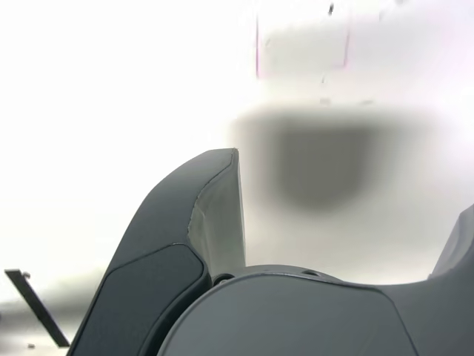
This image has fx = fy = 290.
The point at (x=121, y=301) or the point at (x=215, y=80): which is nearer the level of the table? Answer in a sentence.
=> It's the point at (x=215, y=80).
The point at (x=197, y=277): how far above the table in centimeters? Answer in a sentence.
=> Its height is 17.5 cm.
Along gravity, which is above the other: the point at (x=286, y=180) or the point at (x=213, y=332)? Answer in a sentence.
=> It's the point at (x=213, y=332).
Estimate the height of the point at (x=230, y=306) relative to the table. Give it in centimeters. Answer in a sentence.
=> Its height is 18.4 cm.
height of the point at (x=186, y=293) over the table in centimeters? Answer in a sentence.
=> It's 17.9 cm up.
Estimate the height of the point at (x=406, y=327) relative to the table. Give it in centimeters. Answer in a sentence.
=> Its height is 18.9 cm.
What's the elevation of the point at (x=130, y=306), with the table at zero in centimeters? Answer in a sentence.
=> It's 18.2 cm up.
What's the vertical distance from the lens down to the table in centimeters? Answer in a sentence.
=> It's 22.2 cm up.
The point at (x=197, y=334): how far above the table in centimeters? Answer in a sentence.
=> Its height is 18.9 cm.
